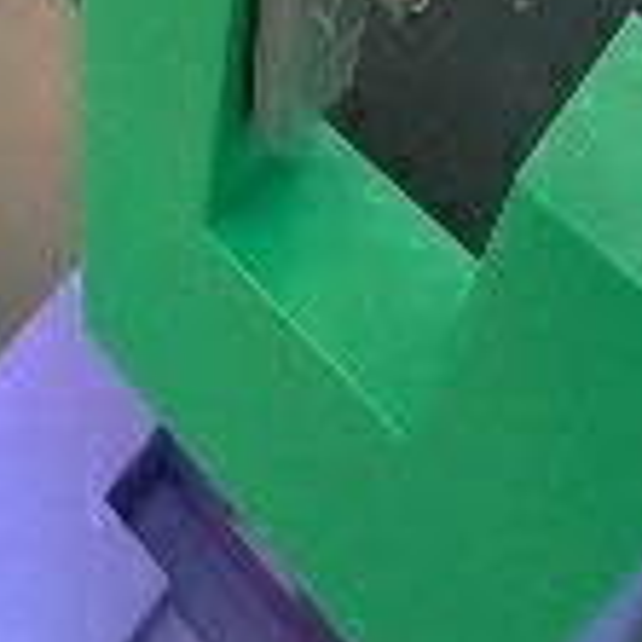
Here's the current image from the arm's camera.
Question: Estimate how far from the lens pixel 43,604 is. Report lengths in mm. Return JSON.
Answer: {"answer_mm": 322}

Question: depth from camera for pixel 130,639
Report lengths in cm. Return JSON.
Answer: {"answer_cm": 32.6}

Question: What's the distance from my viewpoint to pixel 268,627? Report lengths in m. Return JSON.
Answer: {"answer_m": 0.377}

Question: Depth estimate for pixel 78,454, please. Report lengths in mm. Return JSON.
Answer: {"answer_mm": 345}

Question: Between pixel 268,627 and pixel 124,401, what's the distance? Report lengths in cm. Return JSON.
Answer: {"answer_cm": 9.0}

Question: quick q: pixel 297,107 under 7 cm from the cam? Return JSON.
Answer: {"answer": false}

